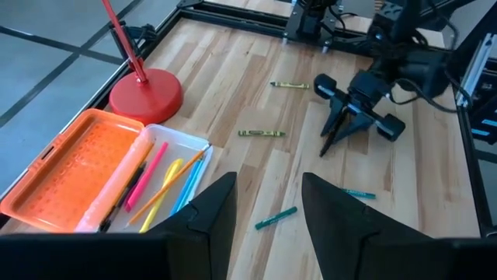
right or left: where does the orange pencil near (199, 155) have to go to get to the teal pen near (366, 194)?

right

From the orange pencil near (199, 155), which vertical direction in the image leads to the dark green pen near (272, 220)? Say up or down.

down

I need the teal pen near (366, 194) at the dark green pen near (272, 220). Do I move it left or right in the picture?

left

